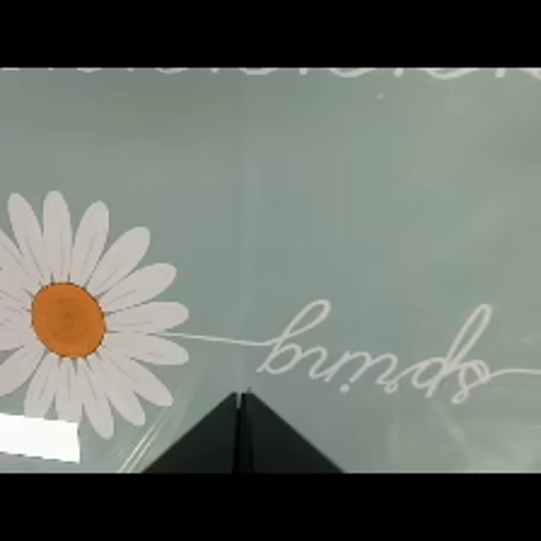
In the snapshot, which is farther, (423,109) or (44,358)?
(44,358)

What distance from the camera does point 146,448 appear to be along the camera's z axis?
28.7 cm

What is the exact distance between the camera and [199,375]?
26.6 centimetres

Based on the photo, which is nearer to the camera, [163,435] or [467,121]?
[467,121]

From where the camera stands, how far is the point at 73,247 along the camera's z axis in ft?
0.855

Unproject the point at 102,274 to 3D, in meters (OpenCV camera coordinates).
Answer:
(-0.063, -0.013, 0.262)

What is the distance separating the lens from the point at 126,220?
251 mm

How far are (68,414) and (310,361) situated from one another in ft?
0.435

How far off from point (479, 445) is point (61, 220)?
0.215 metres

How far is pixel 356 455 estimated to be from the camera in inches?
10.26

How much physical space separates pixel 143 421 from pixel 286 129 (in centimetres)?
15.8

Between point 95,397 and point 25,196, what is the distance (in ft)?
0.344

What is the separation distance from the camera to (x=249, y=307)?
9.84 inches

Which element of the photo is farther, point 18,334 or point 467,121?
point 18,334

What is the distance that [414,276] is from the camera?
9.06 inches

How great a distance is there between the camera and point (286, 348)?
0.827 ft

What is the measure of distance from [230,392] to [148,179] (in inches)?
4.17

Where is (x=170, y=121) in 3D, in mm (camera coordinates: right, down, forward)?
(-27, -75, 233)

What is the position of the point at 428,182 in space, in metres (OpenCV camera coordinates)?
(0.076, -0.047, 0.218)

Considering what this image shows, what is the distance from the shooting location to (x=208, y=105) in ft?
0.747
